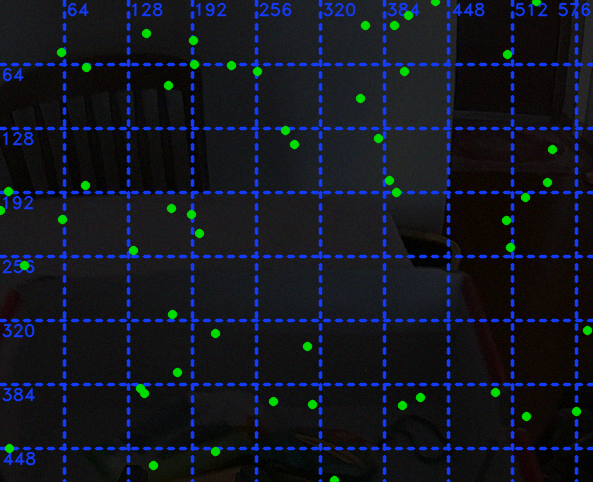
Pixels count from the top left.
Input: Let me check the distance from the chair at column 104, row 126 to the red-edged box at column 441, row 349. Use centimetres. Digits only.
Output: 104.3
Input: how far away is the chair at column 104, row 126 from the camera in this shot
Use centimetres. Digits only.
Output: 124.3
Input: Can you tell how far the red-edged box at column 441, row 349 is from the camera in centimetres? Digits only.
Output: 38.1
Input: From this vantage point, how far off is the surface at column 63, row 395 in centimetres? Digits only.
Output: 39.2
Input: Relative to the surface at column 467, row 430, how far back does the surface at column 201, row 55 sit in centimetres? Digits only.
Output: 93.4
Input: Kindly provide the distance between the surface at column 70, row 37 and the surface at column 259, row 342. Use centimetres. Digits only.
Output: 108.7
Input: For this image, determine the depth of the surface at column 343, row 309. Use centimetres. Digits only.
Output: 36.7
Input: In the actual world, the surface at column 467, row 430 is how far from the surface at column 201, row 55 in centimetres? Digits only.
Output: 110.3
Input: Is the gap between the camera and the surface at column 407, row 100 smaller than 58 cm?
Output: Nope.
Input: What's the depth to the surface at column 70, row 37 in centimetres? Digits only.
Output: 121.9
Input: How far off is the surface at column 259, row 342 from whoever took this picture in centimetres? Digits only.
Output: 37.7
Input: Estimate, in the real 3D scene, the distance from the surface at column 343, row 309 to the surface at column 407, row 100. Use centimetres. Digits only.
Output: 105.8
